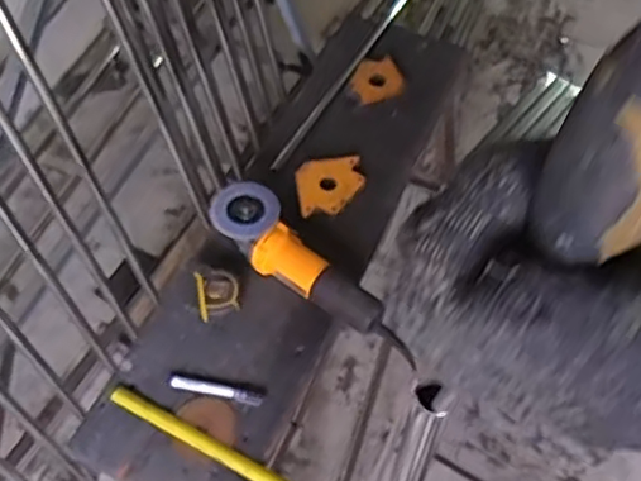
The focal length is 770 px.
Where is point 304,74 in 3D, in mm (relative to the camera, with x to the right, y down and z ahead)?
(-34, -348, 1618)

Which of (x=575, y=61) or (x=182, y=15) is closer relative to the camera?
(x=182, y=15)

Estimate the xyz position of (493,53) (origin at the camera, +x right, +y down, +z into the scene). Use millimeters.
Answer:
(439, -472, 1943)

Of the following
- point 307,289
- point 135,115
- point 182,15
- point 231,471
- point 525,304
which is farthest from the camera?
point 135,115

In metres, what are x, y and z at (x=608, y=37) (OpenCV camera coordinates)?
(0.746, -0.525, 1.976)

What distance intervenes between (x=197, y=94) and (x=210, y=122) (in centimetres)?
6.9

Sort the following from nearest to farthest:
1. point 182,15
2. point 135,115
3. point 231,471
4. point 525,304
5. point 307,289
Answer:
1. point 525,304
2. point 231,471
3. point 307,289
4. point 182,15
5. point 135,115

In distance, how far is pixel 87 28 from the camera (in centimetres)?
189.6

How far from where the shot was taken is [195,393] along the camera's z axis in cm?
103.4

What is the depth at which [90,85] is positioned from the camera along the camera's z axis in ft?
6.368

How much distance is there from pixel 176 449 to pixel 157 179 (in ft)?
2.822

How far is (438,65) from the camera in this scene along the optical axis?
55.48 inches

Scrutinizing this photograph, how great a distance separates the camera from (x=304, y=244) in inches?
43.42

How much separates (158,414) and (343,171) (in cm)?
46.4

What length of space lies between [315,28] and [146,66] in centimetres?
94.5

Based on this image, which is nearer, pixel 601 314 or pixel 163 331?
pixel 601 314

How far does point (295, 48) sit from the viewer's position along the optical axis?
1.591 metres

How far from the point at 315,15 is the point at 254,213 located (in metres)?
1.117

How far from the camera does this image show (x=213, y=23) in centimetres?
134.7

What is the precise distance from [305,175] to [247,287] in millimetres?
209

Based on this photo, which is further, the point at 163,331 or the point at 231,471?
the point at 163,331

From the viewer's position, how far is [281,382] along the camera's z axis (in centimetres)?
105.3

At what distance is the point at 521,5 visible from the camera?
201.3 centimetres
